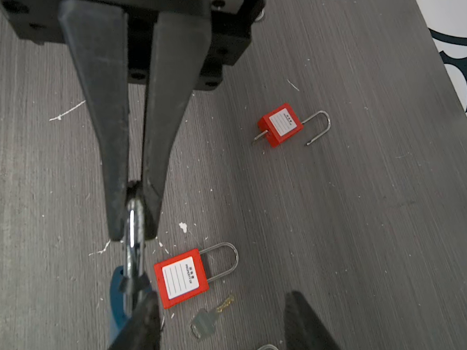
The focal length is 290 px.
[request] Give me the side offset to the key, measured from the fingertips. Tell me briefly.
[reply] 20 millimetres to the left, approximately.
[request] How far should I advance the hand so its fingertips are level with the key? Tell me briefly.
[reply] 119 millimetres more.
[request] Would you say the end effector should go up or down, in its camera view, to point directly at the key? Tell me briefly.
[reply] Down, in its own frame.
